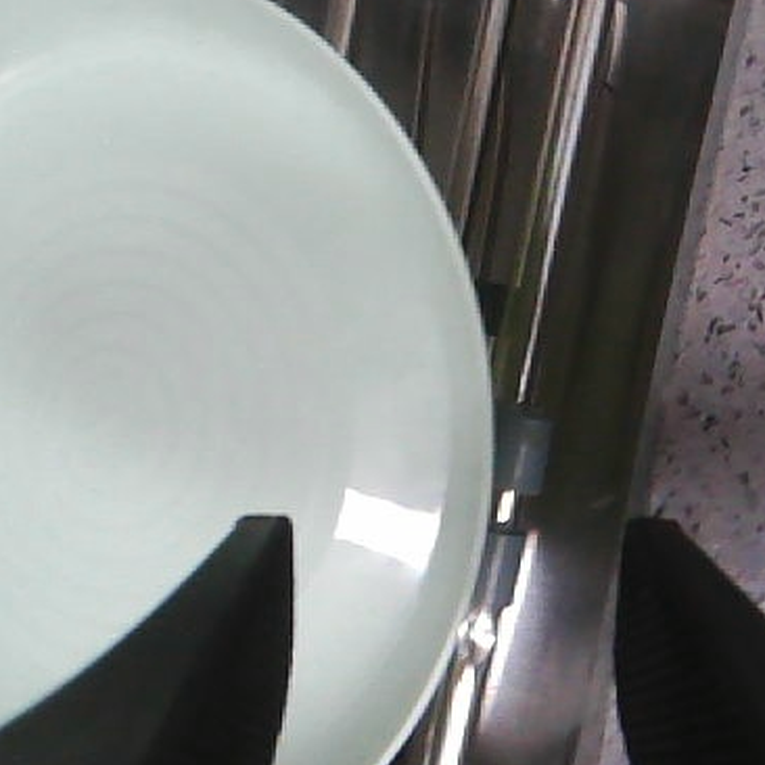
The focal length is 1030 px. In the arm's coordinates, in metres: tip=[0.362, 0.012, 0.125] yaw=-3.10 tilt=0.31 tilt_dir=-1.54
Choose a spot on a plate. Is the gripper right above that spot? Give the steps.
Plate: at (136, 293)
Going straight down, the gripper lands at: (454, 471)
Gap right in the image ~ -0.067 m
Gap up in the image ~ 0.031 m
Image right, in the arm's axes = (cos(yaw), sin(yaw)) = (cos(-3.10), sin(-3.10)) = (-0.999, -0.042)
Image up, in the arm's axes = (-sin(yaw), cos(yaw)) = (0.042, -0.999)
Move = gap right * image right + gap up * image up = -0.067 * (-0.999, -0.042) + 0.031 * (0.042, -0.999) = (0.068, -0.028) m
Target = tip + move = (0.362, 0.012) + (0.068, -0.028) = (0.430, -0.016) m
Distance to move = sqrt(0.068**2 + (-0.028)**2) = 0.074 m
Lined up (within 0.02 m)? 0.074 >= 0.02, so no
